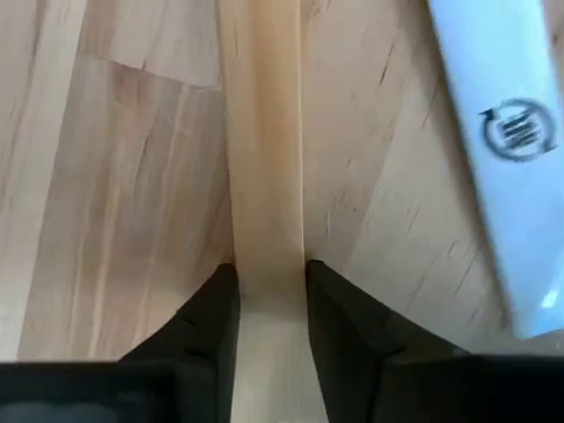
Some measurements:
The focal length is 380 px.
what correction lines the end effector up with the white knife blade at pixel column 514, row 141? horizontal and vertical 5.7 centimetres right, 3.9 centimetres up
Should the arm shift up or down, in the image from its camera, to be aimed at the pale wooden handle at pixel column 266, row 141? up
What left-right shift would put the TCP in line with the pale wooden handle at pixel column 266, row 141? 0.4 centimetres left
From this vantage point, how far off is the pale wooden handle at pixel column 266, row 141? approximately 9.6 centimetres
